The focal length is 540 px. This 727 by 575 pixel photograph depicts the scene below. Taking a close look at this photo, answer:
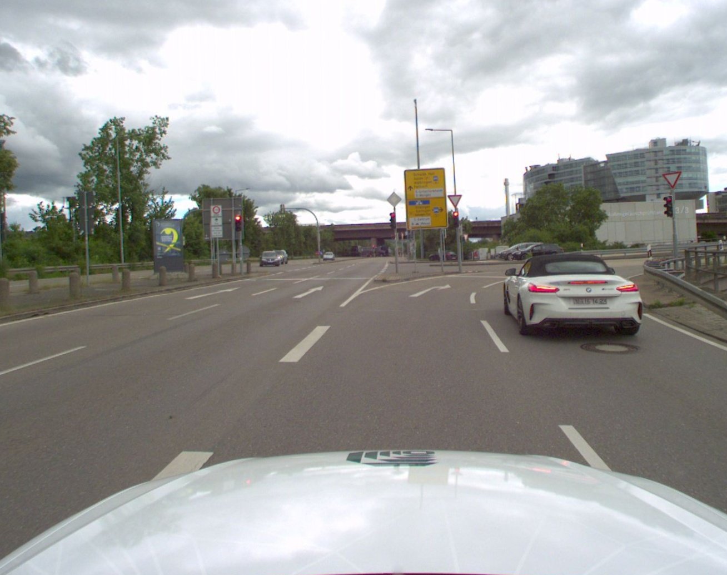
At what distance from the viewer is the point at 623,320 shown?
772 cm

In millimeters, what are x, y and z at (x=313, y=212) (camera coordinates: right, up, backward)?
(-5382, 8244, -59645)

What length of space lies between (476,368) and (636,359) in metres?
2.11

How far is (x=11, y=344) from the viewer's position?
29.5ft

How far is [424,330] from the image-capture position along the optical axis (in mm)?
9536

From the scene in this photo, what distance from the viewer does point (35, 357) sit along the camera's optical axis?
782 centimetres

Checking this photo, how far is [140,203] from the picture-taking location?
4898 cm

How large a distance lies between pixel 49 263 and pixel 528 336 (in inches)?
1426

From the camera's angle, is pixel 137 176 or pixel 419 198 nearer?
pixel 419 198

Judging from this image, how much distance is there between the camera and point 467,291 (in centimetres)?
1696

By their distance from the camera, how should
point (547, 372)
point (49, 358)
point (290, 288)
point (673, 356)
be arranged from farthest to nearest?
point (290, 288)
point (49, 358)
point (673, 356)
point (547, 372)

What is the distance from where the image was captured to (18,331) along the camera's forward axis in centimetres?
1050

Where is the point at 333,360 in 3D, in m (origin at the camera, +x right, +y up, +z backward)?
(-0.38, -0.94, -7.27)

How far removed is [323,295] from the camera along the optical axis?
55.7 feet

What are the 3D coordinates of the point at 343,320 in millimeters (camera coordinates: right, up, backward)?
(-361, -627, -10665)

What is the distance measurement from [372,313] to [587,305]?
4967 millimetres

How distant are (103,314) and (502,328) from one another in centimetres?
902

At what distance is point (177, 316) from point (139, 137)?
42.6 m

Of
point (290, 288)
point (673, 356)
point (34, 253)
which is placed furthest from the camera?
point (34, 253)

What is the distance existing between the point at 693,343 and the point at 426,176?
73.3 feet

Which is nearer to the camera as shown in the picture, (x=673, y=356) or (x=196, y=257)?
(x=673, y=356)

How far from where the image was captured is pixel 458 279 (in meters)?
22.9

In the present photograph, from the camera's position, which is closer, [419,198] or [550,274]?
[550,274]
